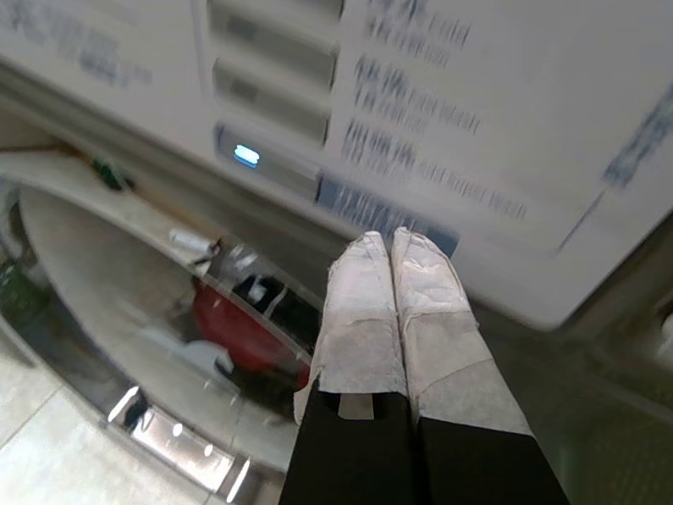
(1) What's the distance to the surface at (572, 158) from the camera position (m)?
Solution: 0.107 metres
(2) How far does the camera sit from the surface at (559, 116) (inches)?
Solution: 4.2 inches
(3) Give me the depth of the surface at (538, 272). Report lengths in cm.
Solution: 12.1 centimetres
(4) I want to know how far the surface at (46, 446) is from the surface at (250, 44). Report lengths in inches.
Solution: 40.1 inches
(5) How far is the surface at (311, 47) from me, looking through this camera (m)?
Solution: 0.111 metres
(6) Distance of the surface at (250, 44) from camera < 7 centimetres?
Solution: no
